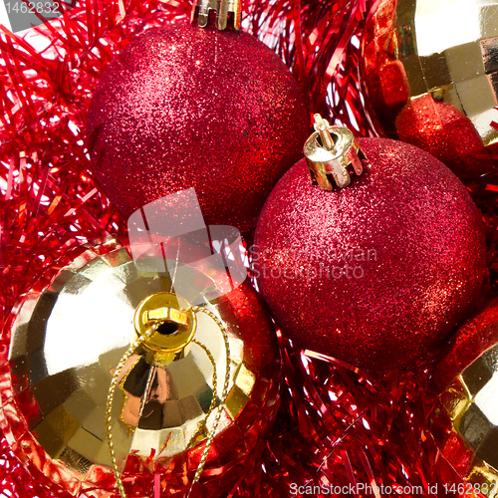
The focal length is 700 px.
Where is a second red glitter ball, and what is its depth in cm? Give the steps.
Pixel: (370, 250)
Opposite edges: (318, 117), (421, 358)
Size in the image = sqrt((421 - 318)**2 + (358 - 117)**2) = 262 px
Real size ~ 6.8 cm
Depth = focal length * real size / size in the image = 700 * 6.8 / 262 = 18.2 cm
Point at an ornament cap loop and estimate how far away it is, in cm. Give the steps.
Pixel: (332, 154)
Opposite edges: (319, 115), (339, 186)
Size in the image = sqrt((339 - 319)**2 + (186 - 115)**2) = 74 px
Real size ~ 1.9 cm
Depth = focal length * real size / size in the image = 700 * 1.9 / 74 = 18.0 cm
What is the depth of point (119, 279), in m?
0.189
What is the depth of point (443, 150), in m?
0.208
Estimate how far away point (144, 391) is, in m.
0.177
